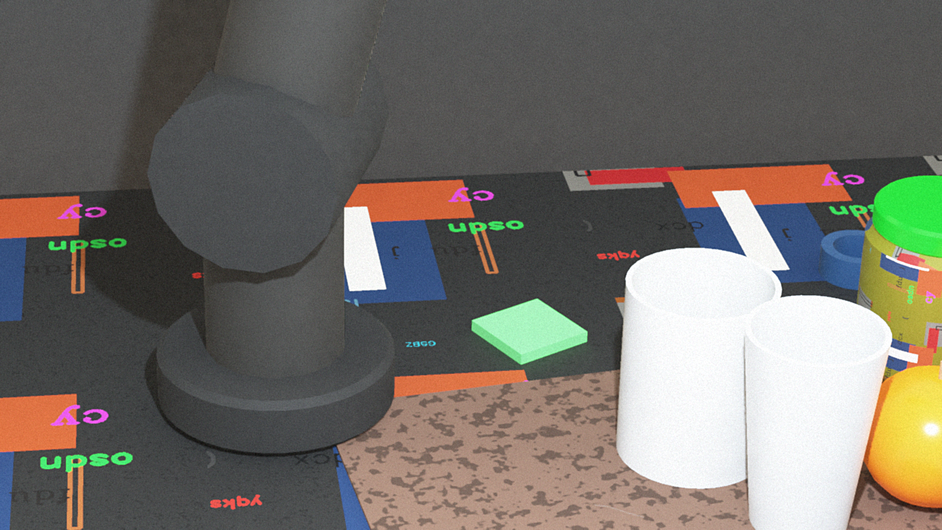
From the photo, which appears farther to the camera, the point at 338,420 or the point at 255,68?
the point at 338,420

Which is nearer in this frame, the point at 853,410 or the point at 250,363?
the point at 853,410

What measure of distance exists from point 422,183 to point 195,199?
0.388m

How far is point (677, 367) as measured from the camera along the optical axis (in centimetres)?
121.7

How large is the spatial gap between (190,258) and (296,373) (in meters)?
0.228

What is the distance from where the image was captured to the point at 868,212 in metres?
1.558

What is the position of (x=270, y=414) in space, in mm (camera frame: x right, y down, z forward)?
(-109, 81, 1252)

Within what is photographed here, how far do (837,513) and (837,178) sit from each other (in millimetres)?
455

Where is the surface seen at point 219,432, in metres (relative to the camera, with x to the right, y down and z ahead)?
(-0.138, 0.092, 1.263)

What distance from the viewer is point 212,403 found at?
49.48 inches

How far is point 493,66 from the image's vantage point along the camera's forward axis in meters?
1.710

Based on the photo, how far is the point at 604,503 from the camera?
1.234m

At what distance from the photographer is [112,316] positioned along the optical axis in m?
1.408

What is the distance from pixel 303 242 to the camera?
121.0 centimetres

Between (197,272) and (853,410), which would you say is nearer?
(853,410)

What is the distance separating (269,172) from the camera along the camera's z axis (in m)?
1.195

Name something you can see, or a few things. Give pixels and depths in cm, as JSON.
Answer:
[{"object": "tile", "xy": [529, 331], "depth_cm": 138.8}, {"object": "cup", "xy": [809, 408], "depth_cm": 115.3}]

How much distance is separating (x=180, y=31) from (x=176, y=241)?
22.6 centimetres
